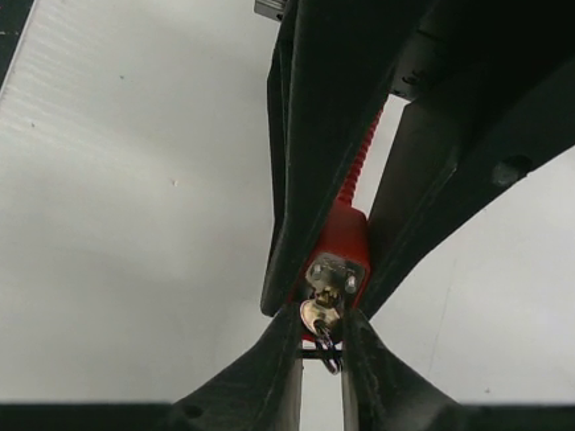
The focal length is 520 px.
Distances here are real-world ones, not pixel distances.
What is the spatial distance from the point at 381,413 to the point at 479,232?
0.261 metres

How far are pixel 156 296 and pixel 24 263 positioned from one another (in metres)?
0.050

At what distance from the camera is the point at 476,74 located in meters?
0.118

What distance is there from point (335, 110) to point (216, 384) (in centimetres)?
5.8

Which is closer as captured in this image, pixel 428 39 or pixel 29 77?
pixel 428 39

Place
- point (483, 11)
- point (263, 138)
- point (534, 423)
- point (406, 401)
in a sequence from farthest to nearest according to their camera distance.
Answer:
1. point (263, 138)
2. point (483, 11)
3. point (406, 401)
4. point (534, 423)

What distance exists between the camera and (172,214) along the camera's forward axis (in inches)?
8.72

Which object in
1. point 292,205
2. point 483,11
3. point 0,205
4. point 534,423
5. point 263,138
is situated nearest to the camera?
point 534,423

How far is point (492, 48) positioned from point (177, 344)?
0.552ft

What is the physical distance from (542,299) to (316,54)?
0.309 m

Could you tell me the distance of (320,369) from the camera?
0.832ft

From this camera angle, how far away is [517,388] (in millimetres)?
327

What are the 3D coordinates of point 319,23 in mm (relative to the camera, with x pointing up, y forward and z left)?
(33, 90, -6)

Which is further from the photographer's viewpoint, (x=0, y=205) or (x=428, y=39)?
(x=0, y=205)

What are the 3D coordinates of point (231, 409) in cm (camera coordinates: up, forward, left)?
(-2.9, 7.5, 0.8)

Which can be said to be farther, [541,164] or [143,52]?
[143,52]

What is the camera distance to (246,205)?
238 mm

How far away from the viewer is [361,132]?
11.1 centimetres

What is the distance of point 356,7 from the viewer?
8.5cm

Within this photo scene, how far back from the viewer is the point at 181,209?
8.80 inches

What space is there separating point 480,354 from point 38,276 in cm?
24.9

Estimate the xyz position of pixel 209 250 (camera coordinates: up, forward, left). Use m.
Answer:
(-0.016, 0.228, 0.034)

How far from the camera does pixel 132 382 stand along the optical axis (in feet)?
0.692
